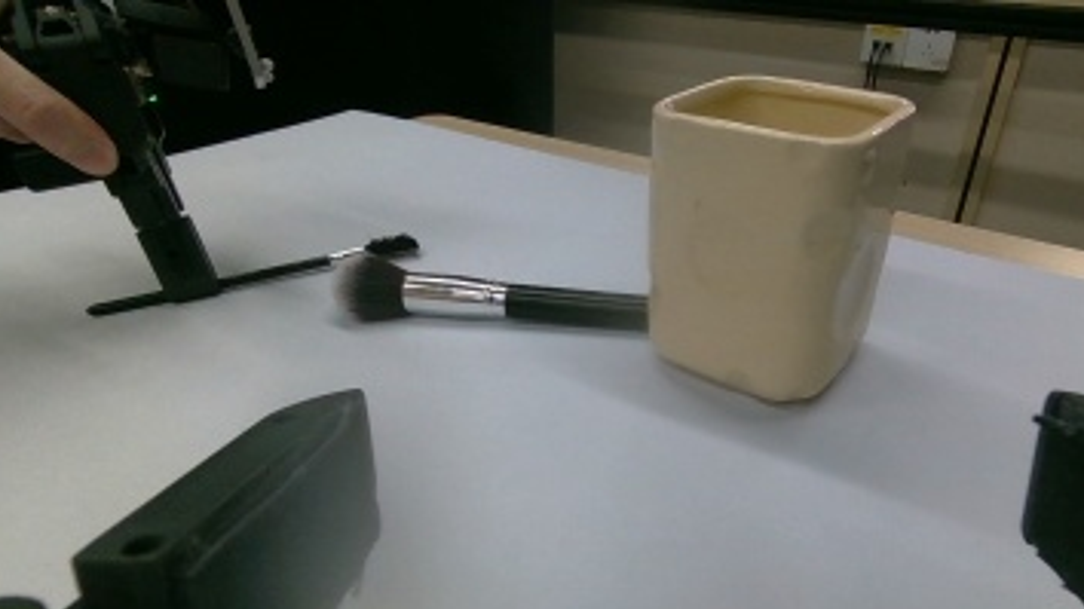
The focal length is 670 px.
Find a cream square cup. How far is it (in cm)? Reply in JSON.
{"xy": [776, 148], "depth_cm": 21.3}
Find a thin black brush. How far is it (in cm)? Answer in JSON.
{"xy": [381, 289], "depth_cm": 31.7}
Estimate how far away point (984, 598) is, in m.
0.20
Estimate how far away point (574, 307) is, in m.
0.32
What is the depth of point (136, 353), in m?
0.30
